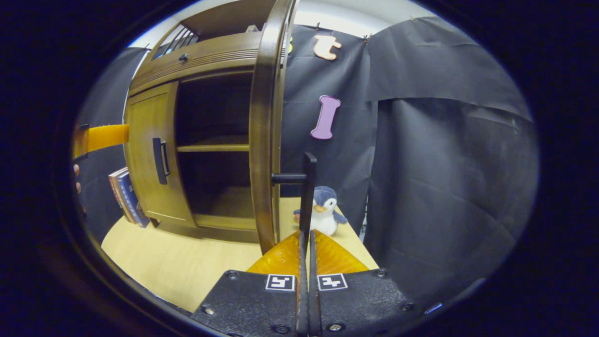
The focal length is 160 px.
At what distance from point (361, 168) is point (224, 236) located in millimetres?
971

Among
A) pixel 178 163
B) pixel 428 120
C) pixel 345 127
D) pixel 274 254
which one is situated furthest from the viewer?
pixel 345 127

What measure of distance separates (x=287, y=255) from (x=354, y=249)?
501 millimetres

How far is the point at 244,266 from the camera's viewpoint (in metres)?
0.407

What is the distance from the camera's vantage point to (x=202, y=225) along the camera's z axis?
448 mm

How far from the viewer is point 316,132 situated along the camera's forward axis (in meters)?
0.966

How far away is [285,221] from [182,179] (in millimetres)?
458

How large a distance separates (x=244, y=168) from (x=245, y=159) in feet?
0.179

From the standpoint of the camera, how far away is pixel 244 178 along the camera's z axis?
2.478ft

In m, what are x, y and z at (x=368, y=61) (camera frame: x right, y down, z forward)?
(0.493, -0.886, 0.798)

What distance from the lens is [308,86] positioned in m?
0.870

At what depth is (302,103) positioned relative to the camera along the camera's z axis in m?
0.895

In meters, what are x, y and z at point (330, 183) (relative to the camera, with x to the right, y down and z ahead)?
(0.221, 0.124, 1.108)

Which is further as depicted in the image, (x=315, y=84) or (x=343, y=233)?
(x=315, y=84)

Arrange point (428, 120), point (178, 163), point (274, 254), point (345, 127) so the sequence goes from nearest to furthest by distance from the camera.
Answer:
point (274, 254) → point (178, 163) → point (428, 120) → point (345, 127)

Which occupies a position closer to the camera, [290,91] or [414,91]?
[414,91]

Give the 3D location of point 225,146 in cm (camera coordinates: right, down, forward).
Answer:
(-17.4, -5.8, 33.8)

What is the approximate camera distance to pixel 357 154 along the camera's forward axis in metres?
1.036

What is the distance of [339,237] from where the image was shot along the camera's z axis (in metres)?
0.541

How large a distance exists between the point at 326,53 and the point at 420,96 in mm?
732

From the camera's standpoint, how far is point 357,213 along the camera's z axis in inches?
45.20

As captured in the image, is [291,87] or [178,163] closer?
[178,163]

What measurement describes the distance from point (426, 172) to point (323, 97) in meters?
0.758
